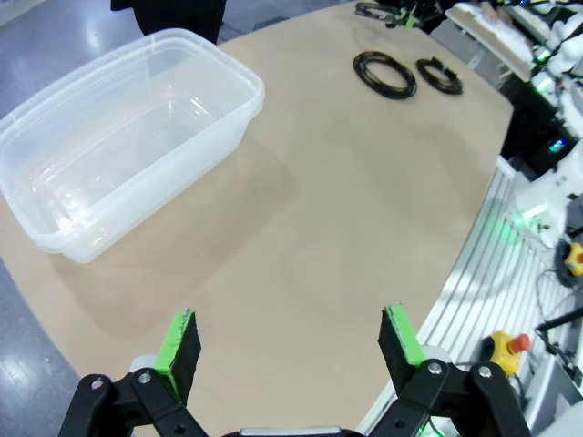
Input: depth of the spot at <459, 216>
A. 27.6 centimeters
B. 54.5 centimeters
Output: B
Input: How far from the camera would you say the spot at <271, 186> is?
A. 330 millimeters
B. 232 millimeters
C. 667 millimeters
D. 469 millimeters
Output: D
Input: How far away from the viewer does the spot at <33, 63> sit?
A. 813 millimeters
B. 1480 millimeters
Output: B
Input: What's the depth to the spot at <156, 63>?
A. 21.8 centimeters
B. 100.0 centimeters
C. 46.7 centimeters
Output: C
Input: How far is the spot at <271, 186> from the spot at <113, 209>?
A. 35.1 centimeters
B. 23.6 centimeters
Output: B
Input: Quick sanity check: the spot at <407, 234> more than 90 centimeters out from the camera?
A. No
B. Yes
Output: A
